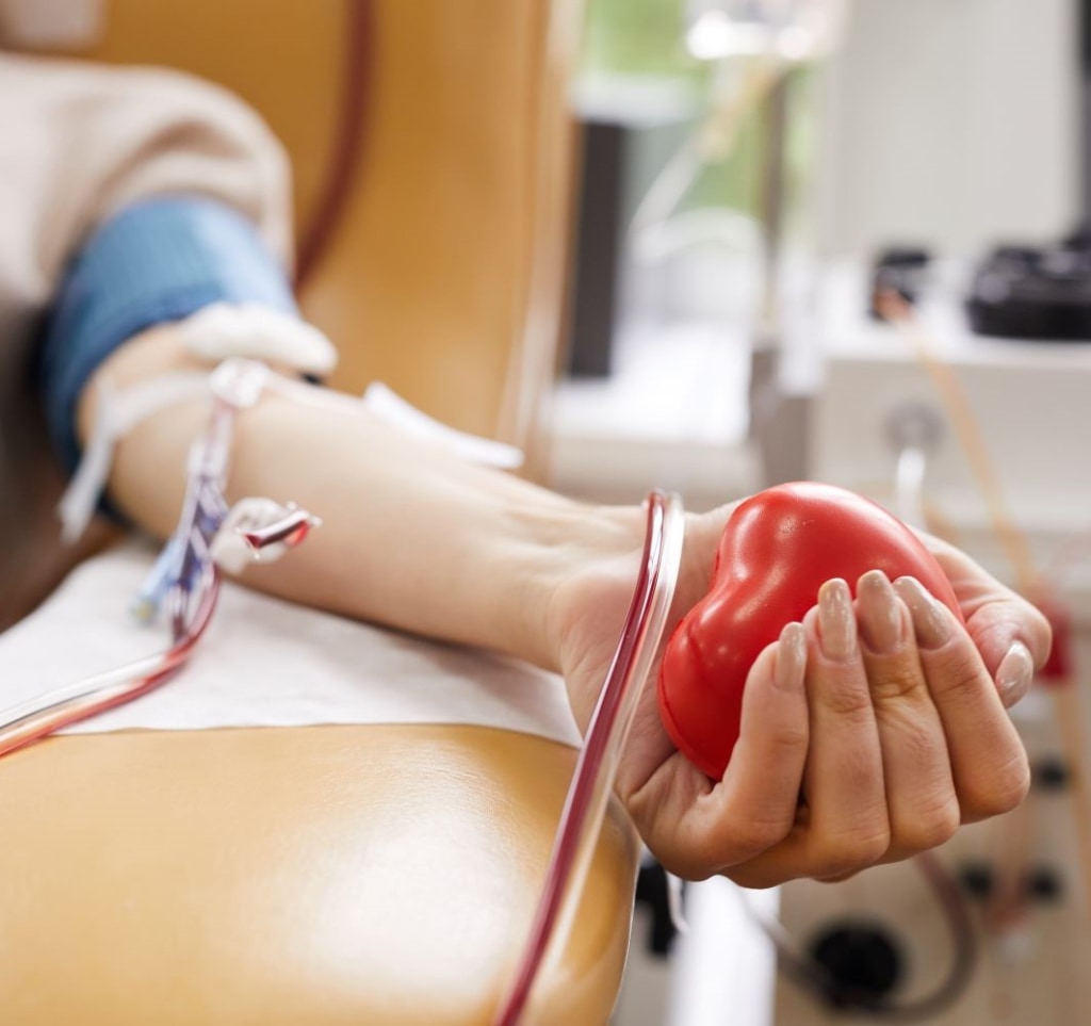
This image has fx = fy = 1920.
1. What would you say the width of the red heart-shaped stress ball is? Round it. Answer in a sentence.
The real-world width of the red heart-shaped stress ball is close to 7 cm.
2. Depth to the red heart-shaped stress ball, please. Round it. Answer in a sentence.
From the lens, the red heart-shaped stress ball is about 41 cm away.
